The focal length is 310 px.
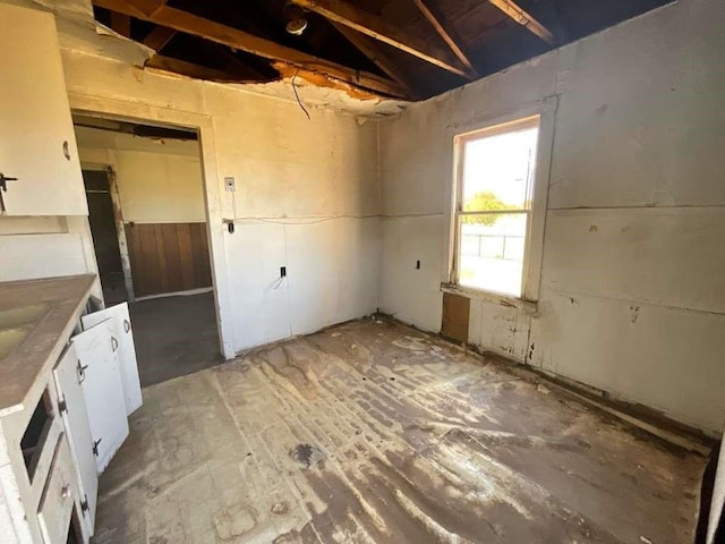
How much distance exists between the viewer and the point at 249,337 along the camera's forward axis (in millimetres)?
3148

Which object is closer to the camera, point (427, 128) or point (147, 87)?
point (147, 87)

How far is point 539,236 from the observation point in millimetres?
2459

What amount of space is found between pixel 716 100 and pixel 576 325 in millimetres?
1513

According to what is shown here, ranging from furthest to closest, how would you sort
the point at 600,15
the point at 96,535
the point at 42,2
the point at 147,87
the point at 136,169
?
the point at 136,169
the point at 147,87
the point at 600,15
the point at 42,2
the point at 96,535

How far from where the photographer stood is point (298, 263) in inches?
135

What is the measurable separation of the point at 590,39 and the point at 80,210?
336 centimetres

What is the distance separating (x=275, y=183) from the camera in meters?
3.13

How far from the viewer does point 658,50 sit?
1.82 meters

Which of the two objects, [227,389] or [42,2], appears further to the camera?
[227,389]

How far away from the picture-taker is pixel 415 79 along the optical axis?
3.11 m

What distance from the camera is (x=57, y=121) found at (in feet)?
5.57

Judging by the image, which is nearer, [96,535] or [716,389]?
[96,535]

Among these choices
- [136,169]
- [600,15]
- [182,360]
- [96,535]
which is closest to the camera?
[96,535]

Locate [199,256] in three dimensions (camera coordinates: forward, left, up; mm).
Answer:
(5570, 2896, 272)

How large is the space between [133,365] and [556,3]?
3.75 m

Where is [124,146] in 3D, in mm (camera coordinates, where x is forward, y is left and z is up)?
(4711, 3592, 1886)

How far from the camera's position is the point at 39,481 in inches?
34.6

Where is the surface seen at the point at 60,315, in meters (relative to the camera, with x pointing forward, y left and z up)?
(1.32, 1.27, -0.18)

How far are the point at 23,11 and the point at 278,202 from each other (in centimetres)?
191

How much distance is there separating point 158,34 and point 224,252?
5.33 ft

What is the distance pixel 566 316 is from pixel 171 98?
3539 millimetres

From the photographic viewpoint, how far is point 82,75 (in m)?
2.16
